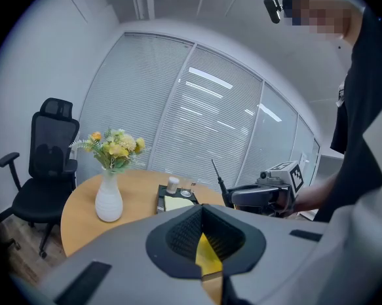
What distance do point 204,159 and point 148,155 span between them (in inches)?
24.73

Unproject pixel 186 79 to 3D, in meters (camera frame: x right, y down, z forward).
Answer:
(-0.071, -0.827, 0.974)

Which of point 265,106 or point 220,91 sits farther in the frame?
point 265,106

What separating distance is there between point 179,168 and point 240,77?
1.437 m

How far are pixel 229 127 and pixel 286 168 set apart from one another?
1041 mm

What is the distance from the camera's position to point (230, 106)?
3.548ft

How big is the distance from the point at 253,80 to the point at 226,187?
1.563 m

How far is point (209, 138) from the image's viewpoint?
1.097 metres

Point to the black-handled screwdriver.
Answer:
(219, 178)

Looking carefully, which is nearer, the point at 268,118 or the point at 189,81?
the point at 189,81

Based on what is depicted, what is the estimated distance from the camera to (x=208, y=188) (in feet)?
2.965

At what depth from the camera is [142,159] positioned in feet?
3.390

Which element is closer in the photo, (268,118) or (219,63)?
(219,63)

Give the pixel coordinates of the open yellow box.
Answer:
(208, 253)

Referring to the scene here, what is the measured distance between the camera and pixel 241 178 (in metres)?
1.224

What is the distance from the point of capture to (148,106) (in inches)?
38.10

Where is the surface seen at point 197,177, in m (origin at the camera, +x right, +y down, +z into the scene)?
(0.075, 0.290, 1.138)

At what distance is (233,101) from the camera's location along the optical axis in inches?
42.38

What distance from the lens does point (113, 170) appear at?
261 mm
